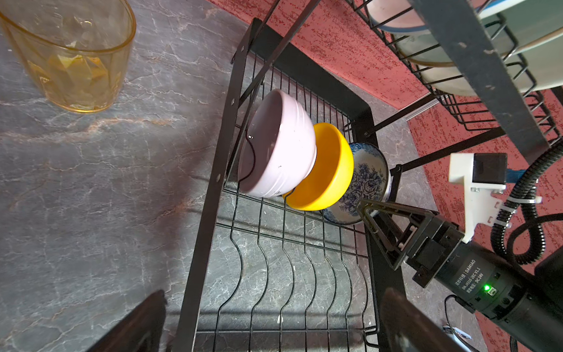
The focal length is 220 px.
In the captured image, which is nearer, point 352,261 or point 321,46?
point 352,261

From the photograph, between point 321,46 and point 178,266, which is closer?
point 178,266

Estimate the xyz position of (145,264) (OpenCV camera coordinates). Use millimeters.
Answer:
(-128, 77, 201)

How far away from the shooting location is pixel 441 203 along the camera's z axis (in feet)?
2.37

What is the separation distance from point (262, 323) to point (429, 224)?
20.2 cm

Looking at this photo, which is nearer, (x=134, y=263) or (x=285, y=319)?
(x=134, y=263)

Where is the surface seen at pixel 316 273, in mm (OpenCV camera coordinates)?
(50, 131, 317)

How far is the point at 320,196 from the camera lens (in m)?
0.25

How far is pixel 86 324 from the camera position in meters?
0.17

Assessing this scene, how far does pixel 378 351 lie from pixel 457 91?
1.100 ft

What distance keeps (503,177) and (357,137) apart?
25.7 cm

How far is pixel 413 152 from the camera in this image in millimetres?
705

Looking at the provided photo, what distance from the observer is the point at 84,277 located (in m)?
0.17

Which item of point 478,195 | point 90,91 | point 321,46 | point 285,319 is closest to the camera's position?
point 90,91

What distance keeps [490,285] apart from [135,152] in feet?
1.21

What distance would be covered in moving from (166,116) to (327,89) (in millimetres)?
291

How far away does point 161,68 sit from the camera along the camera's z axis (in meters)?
0.28

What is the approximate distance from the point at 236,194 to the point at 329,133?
0.13 metres

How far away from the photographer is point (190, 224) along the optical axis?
236mm

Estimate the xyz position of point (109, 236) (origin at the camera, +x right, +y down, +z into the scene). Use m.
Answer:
(-0.155, 0.051, 0.192)

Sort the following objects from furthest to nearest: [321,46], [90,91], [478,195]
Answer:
[321,46], [478,195], [90,91]

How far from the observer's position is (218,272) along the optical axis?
9.33 inches

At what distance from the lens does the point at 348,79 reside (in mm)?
641
